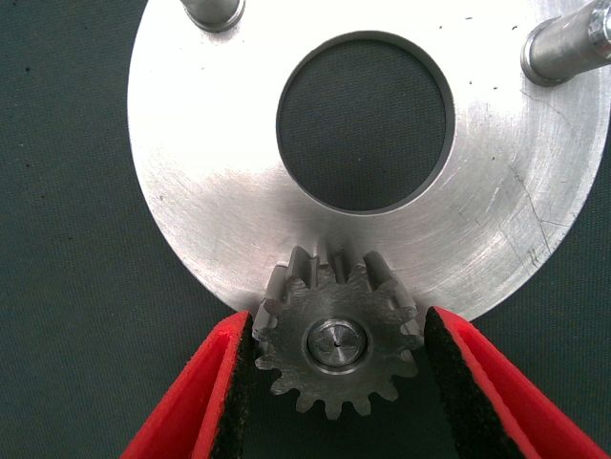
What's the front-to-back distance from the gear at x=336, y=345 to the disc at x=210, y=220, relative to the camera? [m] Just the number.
0.025

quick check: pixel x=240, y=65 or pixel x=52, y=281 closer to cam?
pixel x=240, y=65

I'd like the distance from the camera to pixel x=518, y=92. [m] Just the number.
0.102

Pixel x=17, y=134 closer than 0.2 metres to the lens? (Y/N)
Y.

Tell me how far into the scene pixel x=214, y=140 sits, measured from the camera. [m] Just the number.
0.107

